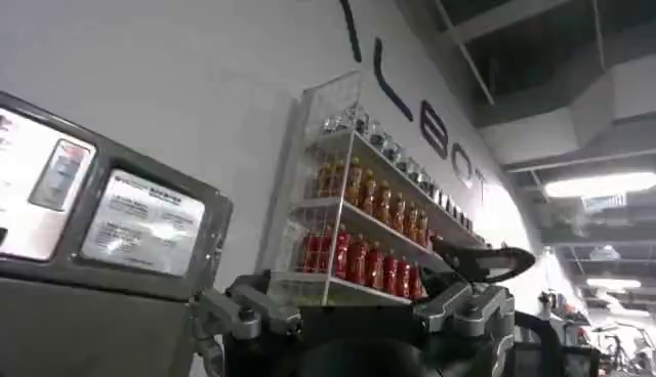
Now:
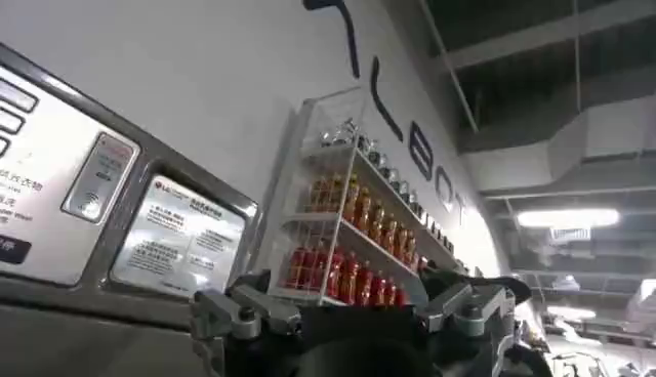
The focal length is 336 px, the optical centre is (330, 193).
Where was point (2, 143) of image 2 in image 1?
out of view
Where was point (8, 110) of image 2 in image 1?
out of view
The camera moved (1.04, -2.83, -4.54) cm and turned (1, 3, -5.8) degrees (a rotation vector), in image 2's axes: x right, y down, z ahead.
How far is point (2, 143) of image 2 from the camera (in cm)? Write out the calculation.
Match in image 1: out of view, so can't triangulate
Estimated depth ≈ 19.8 cm
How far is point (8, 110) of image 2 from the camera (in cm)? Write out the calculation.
Match in image 1: out of view, so can't triangulate
Estimated depth ≈ 20.2 cm
